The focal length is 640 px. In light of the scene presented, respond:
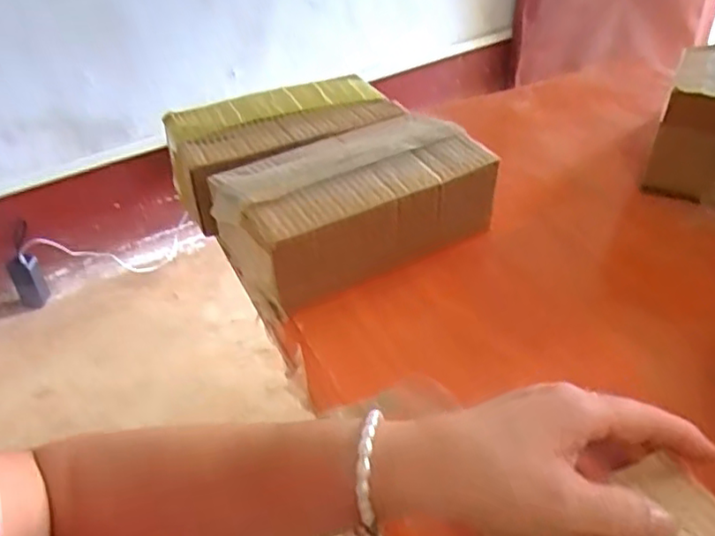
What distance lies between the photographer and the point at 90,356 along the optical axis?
1.560m

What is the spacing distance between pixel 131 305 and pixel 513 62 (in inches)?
56.06

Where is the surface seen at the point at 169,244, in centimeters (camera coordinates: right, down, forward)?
(-52.3, -6.5, 179.0)

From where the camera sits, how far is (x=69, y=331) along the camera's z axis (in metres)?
1.566

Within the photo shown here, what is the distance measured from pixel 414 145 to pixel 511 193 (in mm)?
106

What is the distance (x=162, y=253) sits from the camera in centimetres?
176.3

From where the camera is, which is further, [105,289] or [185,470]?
[105,289]

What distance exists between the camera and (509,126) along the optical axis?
689 mm

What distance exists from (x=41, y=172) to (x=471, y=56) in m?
1.319

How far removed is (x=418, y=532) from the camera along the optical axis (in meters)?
0.333

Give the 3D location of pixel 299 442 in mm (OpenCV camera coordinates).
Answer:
(-27, 81, 296)

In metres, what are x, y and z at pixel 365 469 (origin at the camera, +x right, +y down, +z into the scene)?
(0.003, 0.085, 0.271)

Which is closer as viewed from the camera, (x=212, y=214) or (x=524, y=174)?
(x=212, y=214)

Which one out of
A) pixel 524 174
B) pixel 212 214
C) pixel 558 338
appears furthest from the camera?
pixel 524 174

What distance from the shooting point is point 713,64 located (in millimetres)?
620

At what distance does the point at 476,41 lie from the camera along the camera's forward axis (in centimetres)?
204.8

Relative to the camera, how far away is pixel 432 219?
19.72 inches

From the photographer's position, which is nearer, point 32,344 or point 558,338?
point 558,338

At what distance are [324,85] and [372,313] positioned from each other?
0.263 m

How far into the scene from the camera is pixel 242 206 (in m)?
0.468

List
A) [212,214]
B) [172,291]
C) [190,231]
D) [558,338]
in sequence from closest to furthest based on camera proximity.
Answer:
[212,214] < [558,338] < [172,291] < [190,231]

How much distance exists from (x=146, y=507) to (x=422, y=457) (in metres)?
0.140

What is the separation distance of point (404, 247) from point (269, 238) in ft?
0.357
